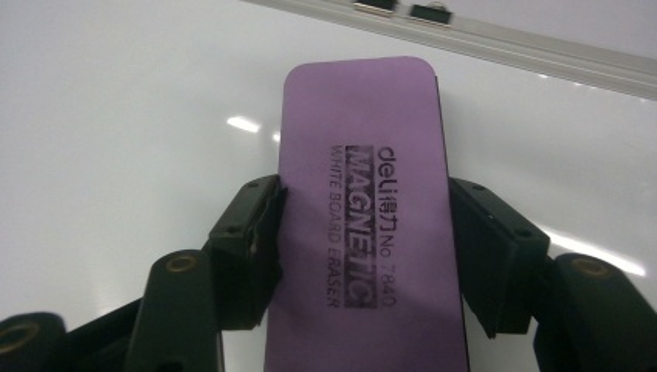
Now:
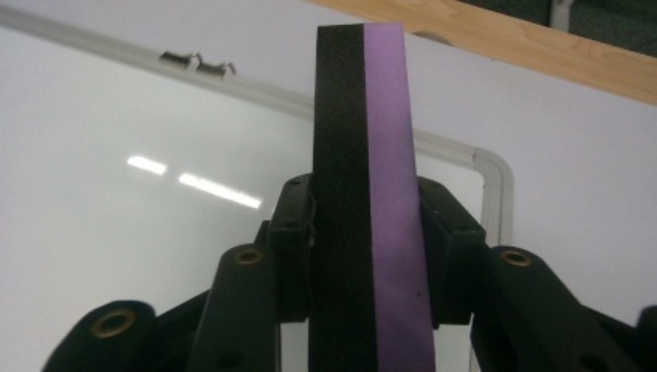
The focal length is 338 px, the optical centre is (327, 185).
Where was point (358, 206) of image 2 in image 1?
moved
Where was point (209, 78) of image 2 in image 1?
[427, 26]
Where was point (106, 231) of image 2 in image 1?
hidden
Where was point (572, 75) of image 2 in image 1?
out of view
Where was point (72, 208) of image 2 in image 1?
hidden
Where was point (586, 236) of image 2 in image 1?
out of view
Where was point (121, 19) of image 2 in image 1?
out of view
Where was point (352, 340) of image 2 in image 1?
moved
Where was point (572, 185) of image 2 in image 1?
out of view
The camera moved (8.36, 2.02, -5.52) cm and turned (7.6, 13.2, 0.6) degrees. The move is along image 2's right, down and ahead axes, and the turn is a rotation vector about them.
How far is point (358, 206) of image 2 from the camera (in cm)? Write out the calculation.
In image 1: it moved, so can't triangulate
Depth by eye ≈ 9.0 cm
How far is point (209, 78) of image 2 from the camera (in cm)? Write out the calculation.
In image 1: (427, 26)
Lens distortion: small
With the camera's turn undone = (427, 26) rotated by (-7.6, -13.2, -0.6) degrees = (342, 82)
Disparity in x = 342 − 209 = 133 px
Pixels from centre = 342 − 327 = 15 px
Depth = (focal length × move right − pixels from centre × move ahead) / disparity = (338 × 8.36 − 15 × (-5.52)) / 133 = (2825.68 − (-82.8)) / 133 = 2908.48 / 133 = 21.9 cm
